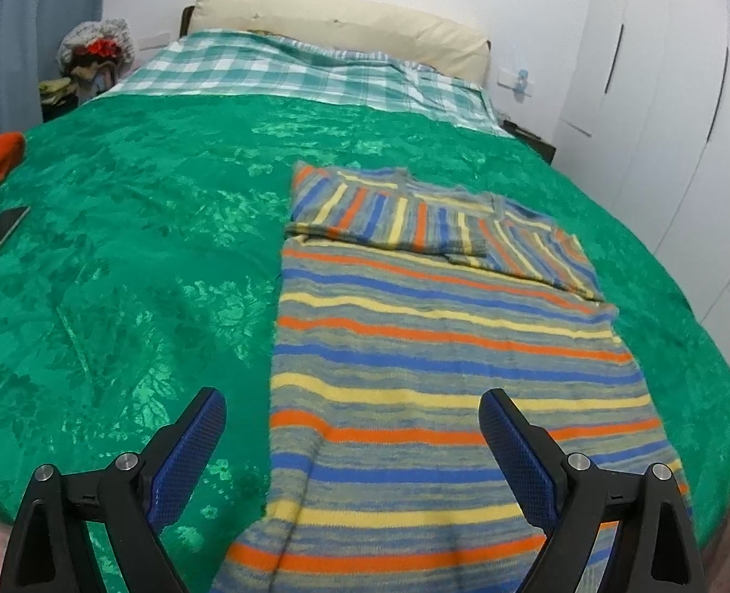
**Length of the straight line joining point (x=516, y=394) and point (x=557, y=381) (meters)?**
~0.051 m.

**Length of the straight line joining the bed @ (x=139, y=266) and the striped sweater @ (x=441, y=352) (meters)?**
~0.262 m.

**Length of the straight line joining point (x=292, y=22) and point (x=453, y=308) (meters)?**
~1.734 m.

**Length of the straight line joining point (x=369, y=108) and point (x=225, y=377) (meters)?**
~1.050 m.

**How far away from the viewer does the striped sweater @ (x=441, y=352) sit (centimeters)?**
~23.6 cm.

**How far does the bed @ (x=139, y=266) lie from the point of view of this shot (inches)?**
~9.5 in.

